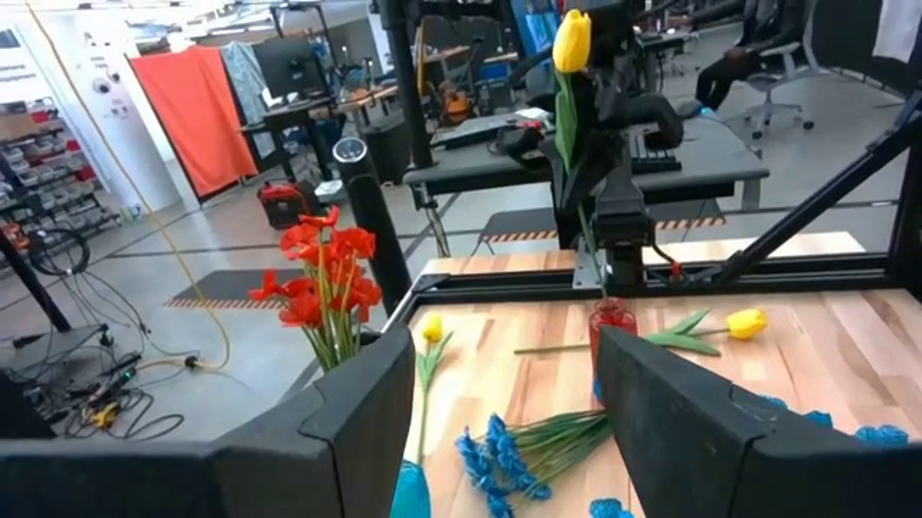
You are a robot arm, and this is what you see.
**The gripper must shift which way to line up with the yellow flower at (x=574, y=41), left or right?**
right

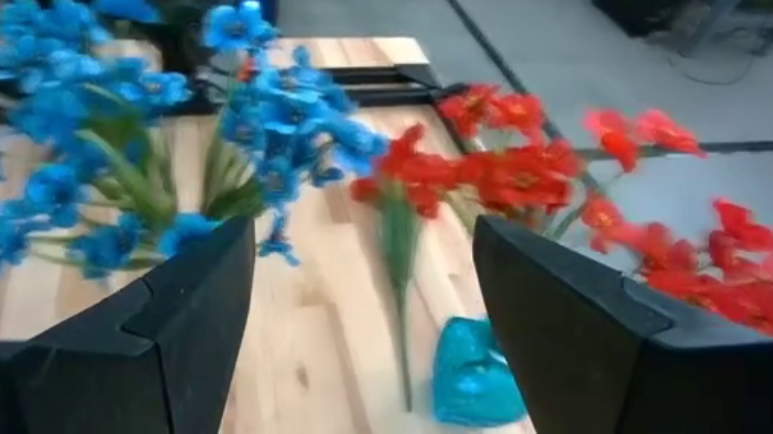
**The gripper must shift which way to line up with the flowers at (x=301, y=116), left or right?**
left

